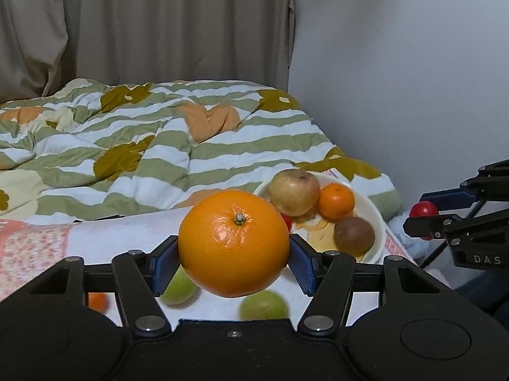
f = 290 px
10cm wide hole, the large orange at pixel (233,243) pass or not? yep
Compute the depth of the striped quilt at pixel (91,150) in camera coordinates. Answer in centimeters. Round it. By my estimate, the striped quilt at pixel (91,150) is 79cm from the camera.
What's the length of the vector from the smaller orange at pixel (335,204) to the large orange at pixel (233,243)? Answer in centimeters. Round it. The large orange at pixel (233,243) lies at a distance from the smaller orange at pixel (335,204) of about 31cm.
